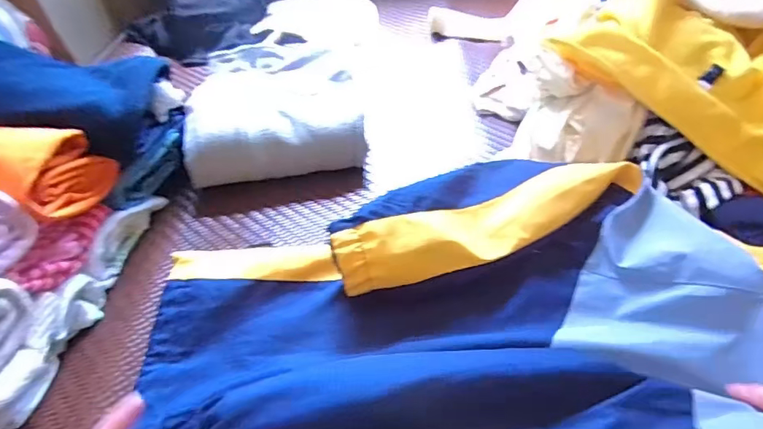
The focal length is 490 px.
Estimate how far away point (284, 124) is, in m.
0.64
